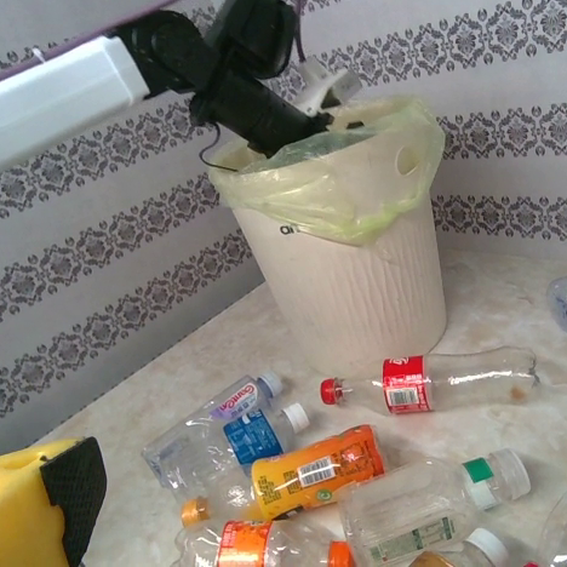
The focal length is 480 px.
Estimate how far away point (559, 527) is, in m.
0.39
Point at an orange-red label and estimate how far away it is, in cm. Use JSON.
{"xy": [244, 539], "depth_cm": 40.0}
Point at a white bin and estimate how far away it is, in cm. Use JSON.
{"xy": [360, 305], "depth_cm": 55.0}
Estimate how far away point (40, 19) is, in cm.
69.5
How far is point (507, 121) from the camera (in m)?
0.68
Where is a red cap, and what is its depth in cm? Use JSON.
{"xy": [330, 385], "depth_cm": 56.5}
